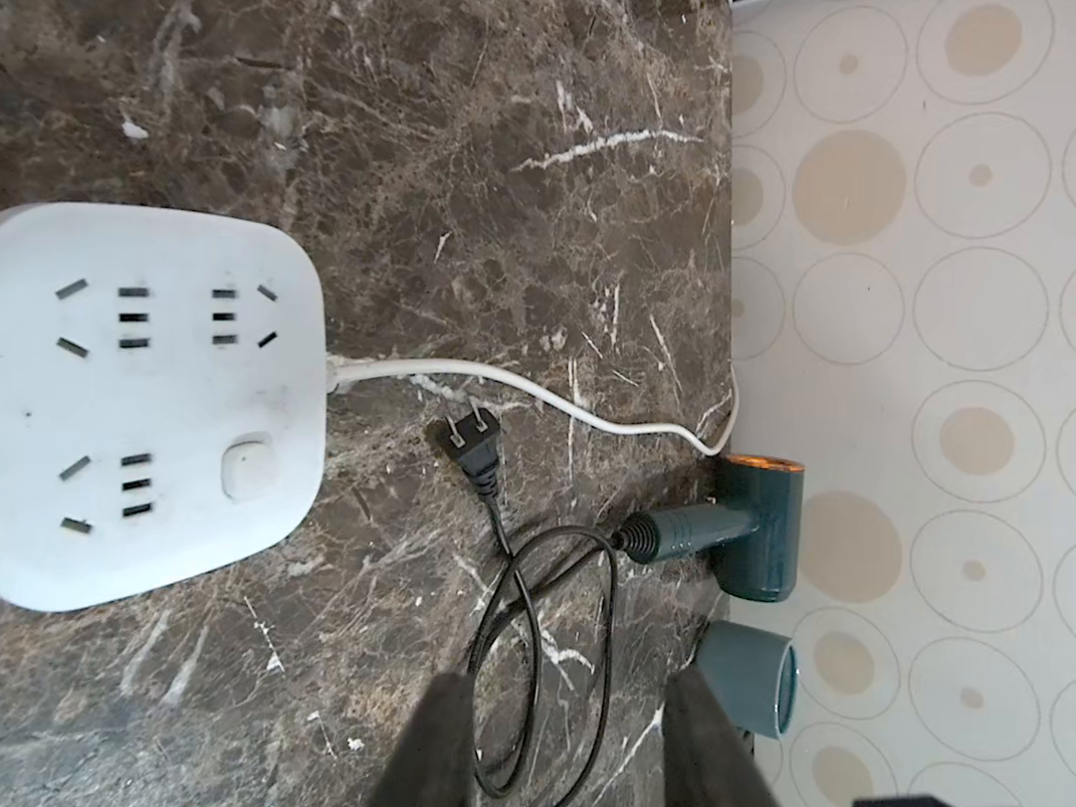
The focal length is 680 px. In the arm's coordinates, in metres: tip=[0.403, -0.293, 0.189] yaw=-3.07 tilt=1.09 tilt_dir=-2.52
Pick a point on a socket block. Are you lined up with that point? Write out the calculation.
Socket block: at (123, 402)
Spot straight below the gripper: (85, 547)
Error right in the picture ≈ 0.009 m
Error up in the picture ≈ 0.033 m
Picture right, in the arm's axes = (cos(yaw), sin(yaw)) = (cos(-3.07), sin(-3.07)) = (-0.997, -0.072)
Picture up, in the arm's axes = (-sin(yaw), cos(yaw)) = (0.072, -0.997)
Move = error right × picture right + error up × picture up = 0.009 × (-0.997, -0.072) + 0.033 × (0.072, -0.997) = (-0.007, -0.034) m
Goal = tip + move = (0.403, -0.293) + (-0.007, -0.034) = (0.396, -0.327) m
Distance to move = √((-0.007)² + (-0.034)²) = 0.035 m
Lined up (within 0.02 m)? 0.035 ≥ 0.02, so no
